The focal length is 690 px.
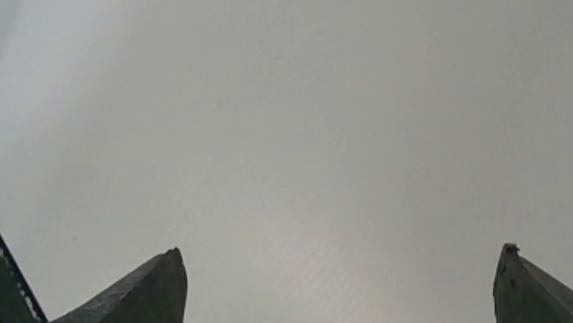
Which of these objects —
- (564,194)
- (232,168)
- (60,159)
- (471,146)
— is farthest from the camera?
(60,159)

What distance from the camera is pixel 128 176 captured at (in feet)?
1.61

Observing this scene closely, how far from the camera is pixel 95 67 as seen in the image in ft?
1.72

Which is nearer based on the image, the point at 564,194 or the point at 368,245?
the point at 564,194

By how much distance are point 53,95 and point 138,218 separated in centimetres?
13.9

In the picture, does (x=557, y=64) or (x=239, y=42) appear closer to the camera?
(x=557, y=64)

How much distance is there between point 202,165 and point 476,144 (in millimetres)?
186

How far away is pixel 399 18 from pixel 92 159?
262mm

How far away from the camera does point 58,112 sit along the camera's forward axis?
547mm

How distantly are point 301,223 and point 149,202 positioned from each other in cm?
12.8

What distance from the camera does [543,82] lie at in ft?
1.03

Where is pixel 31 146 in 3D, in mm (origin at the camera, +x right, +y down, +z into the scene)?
(-200, -11, 565)

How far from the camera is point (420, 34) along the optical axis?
0.36m

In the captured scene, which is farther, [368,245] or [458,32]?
[368,245]

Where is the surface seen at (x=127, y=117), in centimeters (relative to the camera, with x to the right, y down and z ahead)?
(-11.0, -3.0, 49.7)

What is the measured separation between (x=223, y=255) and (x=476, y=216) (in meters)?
0.17

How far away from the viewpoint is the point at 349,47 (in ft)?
1.26

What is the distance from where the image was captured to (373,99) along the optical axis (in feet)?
1.22

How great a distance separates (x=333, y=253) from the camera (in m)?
0.38

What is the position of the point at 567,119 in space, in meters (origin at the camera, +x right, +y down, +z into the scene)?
(0.129, -0.019, 0.307)

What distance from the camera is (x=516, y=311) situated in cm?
12.6

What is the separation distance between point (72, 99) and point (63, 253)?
0.12 metres

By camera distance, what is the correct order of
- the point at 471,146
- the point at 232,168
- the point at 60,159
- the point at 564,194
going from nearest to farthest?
the point at 564,194
the point at 471,146
the point at 232,168
the point at 60,159
